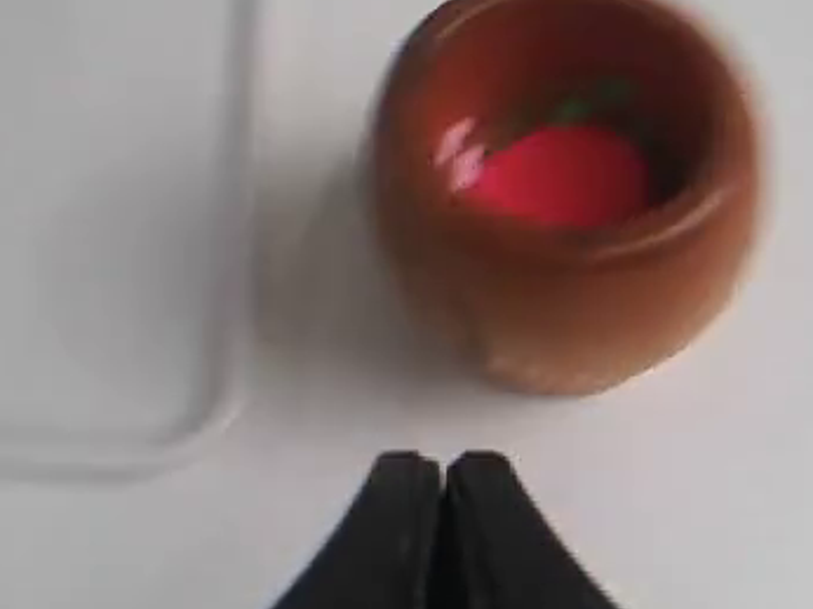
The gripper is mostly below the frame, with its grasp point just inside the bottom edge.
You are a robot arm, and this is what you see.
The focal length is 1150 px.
**whats the distance gripper tips -> the mortar near column 581, row 285
[A] 34 millimeters
[B] 56 millimeters
[C] 91 millimeters
[D] 150 millimeters**
D

